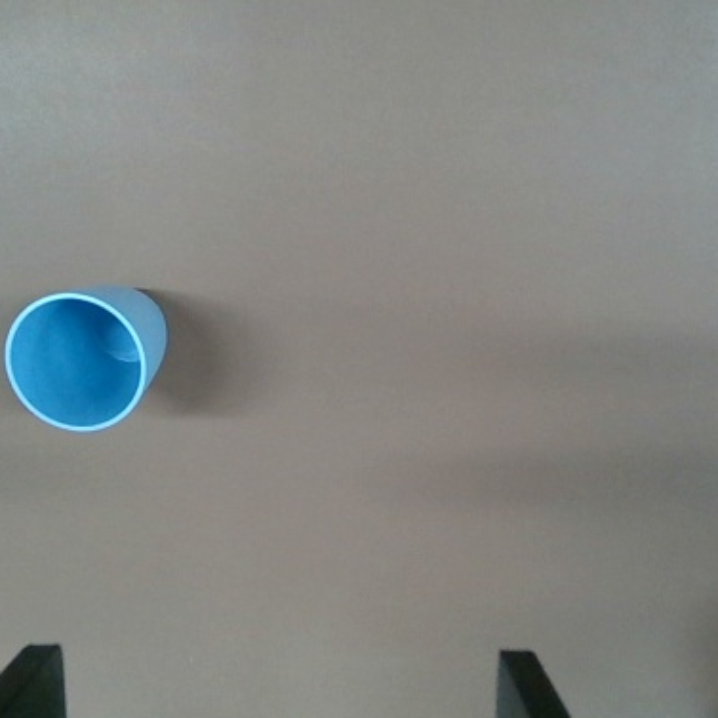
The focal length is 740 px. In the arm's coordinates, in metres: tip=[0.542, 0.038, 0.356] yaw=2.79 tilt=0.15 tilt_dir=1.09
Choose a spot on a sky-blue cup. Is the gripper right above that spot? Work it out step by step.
Sky-blue cup: at (88, 347)
Spot straight below the gripper: (324, 352)
Offset right in the picture: about -0.157 m
Offset up in the picture: about 0.009 m
Picture right, in the arm's axes = (cos(yaw), sin(yaw)) = (cos(2.79), sin(2.79)) = (-0.939, 0.344)
Picture up, in the arm's axes = (-sin(yaw), cos(yaw)) = (-0.344, -0.939)
Move = offset right * picture right + offset up * picture up = -0.157 * (-0.939, 0.344) + 0.009 * (-0.344, -0.939) = (0.144, -0.062) m
Goal = tip + move = (0.542, 0.038) + (0.144, -0.062) = (0.686, -0.024) m
Length of the move = sqrt(0.144^2 + (-0.062)^2) = 0.157 m
Lined up (within 0.02 m)? 0.157 >= 0.02, so no
